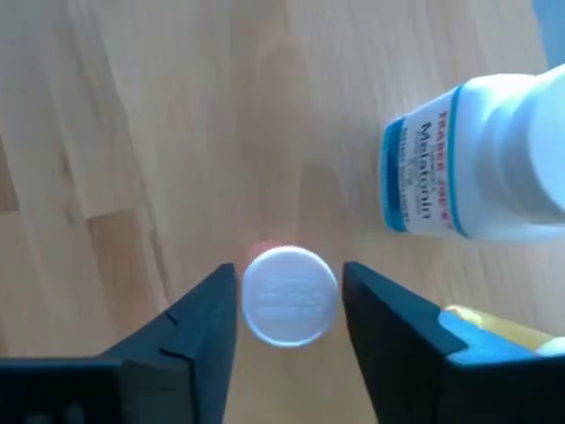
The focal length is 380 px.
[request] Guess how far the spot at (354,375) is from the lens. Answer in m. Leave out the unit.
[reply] 0.168
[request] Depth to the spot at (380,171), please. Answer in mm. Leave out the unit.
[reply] 167
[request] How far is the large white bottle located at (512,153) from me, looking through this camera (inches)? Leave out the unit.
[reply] 3.7
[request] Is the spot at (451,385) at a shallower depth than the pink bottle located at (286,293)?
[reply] yes
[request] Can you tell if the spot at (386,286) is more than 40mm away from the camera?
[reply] yes
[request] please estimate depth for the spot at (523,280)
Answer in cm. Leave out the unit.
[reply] 18.3
